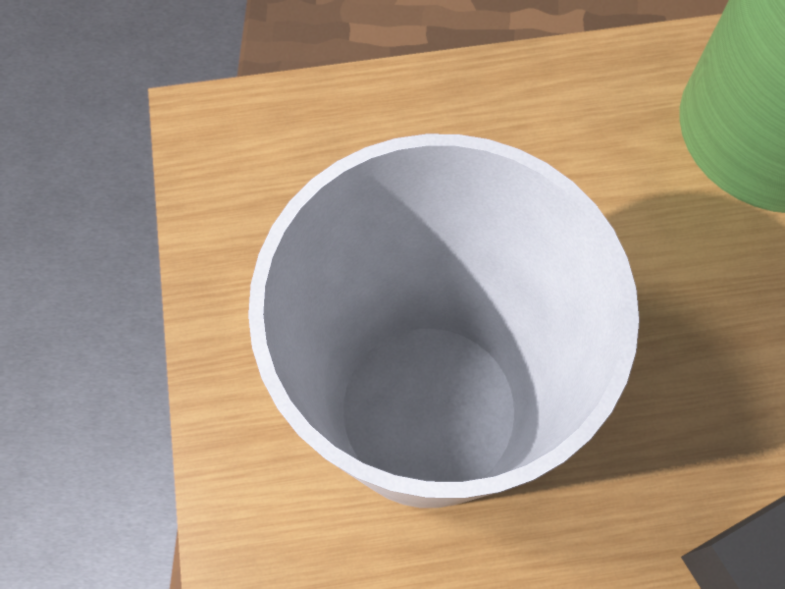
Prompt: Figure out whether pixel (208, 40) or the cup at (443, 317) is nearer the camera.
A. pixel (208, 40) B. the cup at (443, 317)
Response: B

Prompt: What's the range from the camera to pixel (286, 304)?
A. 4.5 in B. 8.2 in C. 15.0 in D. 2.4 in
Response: B

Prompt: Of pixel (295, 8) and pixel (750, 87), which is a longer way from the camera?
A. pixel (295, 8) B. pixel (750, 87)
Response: A

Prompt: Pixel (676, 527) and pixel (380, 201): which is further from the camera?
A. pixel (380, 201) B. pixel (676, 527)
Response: B

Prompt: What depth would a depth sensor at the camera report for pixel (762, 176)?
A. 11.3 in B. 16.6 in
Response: A

